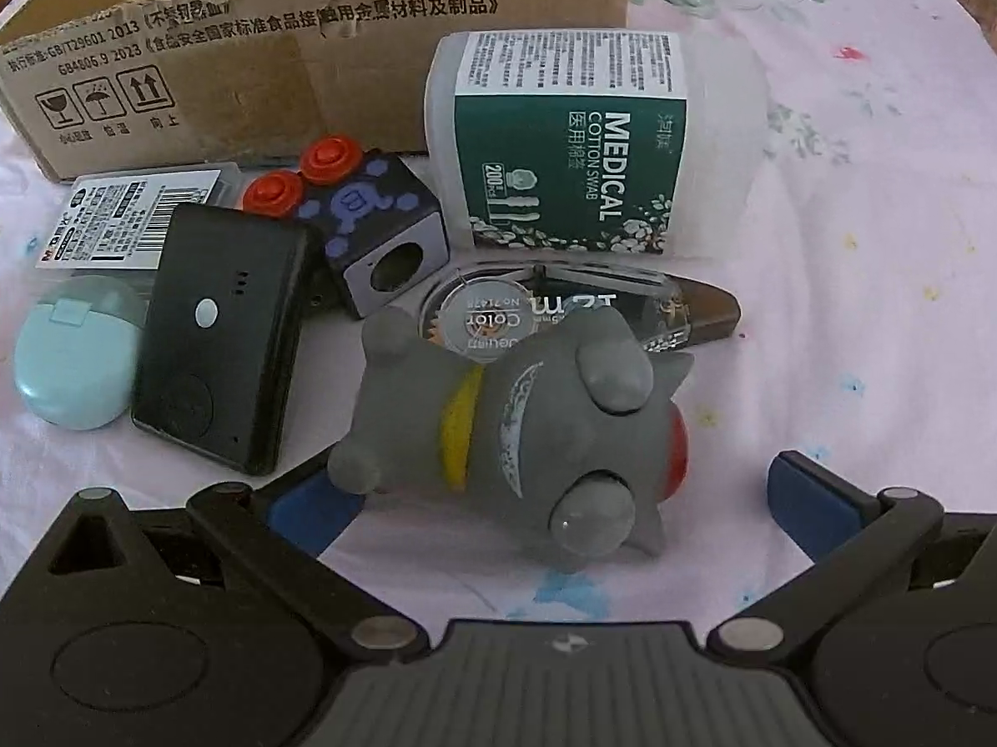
Would shoving the cardboard box at pixel (298, 29) leftward bring it closer to the middle of the picture? no
Facing the lens head-on, would the cardboard box at pixel (298, 29) be off to your right or left? right
